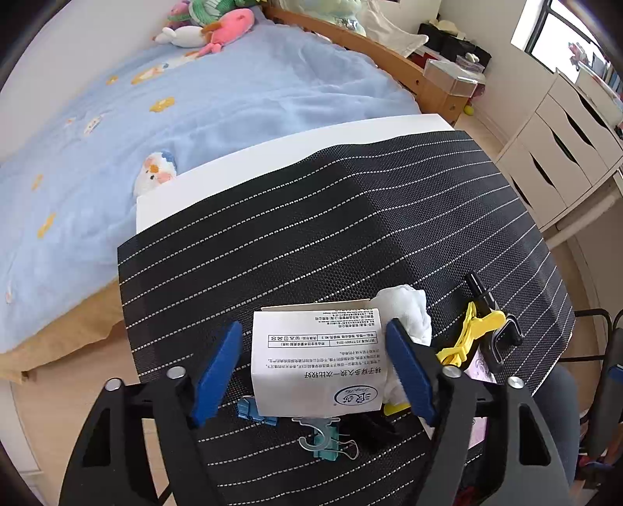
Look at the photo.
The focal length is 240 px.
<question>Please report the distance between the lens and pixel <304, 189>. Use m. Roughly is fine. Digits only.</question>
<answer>0.19</answer>
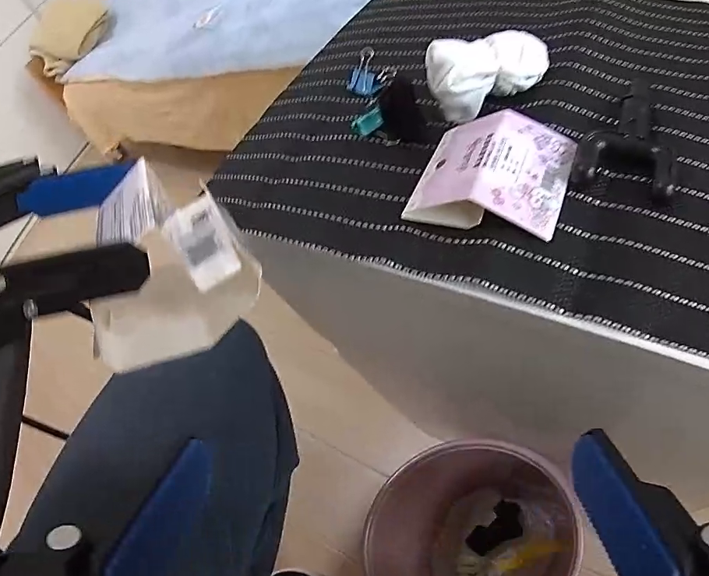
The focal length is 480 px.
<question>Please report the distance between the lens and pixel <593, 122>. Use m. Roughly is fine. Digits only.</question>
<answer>0.22</answer>
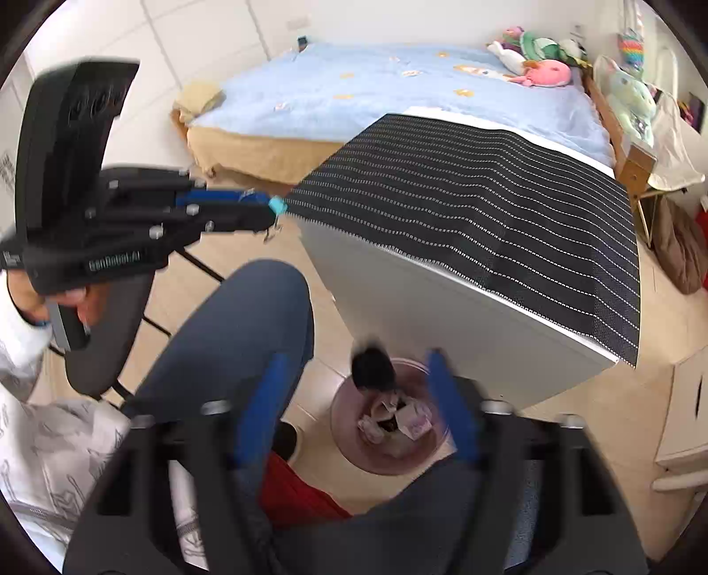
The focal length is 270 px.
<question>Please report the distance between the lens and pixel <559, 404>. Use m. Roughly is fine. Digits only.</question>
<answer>0.50</answer>
